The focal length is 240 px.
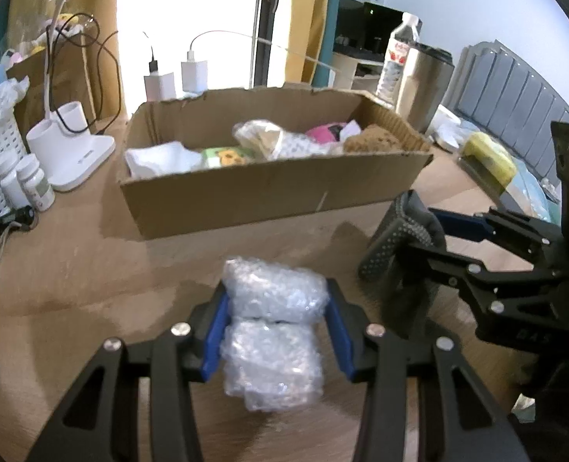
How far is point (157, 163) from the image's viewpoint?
0.465 ft

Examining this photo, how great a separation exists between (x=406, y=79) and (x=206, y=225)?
387 mm

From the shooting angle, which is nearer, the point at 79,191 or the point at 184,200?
the point at 184,200

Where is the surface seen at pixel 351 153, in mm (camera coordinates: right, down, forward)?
(45, -51, 150)

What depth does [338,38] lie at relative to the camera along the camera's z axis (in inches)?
46.87

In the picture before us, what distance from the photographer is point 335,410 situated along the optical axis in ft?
0.364

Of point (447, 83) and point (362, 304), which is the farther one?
point (447, 83)

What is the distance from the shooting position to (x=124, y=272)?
0.146 meters

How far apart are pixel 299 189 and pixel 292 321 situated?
100 millimetres

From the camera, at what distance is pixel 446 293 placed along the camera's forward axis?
169 mm

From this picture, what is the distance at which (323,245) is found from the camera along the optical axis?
7.36 inches

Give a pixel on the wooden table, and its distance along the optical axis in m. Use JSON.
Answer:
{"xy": [83, 278], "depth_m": 0.134}

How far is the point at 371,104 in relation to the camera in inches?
9.80

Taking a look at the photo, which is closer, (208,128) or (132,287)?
(132,287)

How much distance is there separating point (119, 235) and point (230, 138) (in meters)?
0.153

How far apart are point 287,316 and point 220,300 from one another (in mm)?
29

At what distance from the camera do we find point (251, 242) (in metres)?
0.180

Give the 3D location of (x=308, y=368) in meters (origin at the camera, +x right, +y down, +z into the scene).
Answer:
(0.009, 0.051, 0.078)
